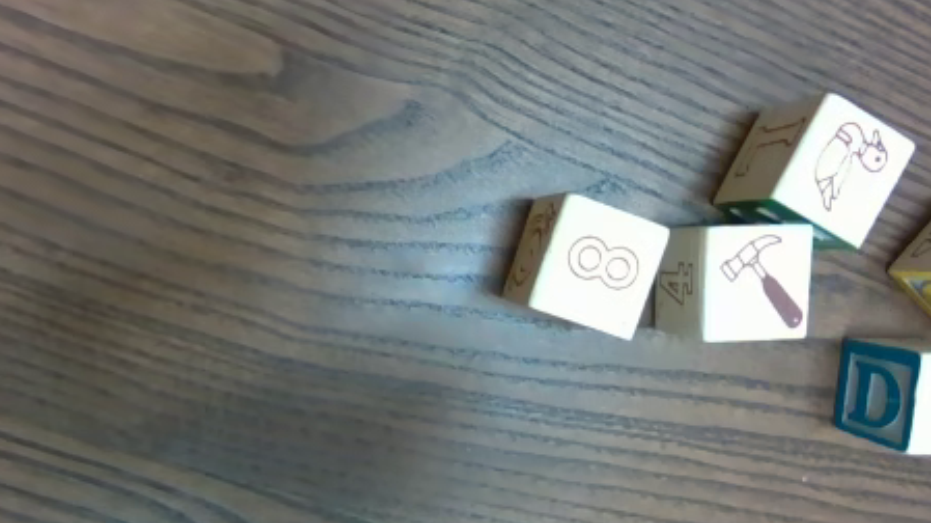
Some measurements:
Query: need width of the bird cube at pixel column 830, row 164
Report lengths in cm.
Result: 4.0cm
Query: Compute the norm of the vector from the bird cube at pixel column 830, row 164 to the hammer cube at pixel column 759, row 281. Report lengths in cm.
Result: 3.4cm
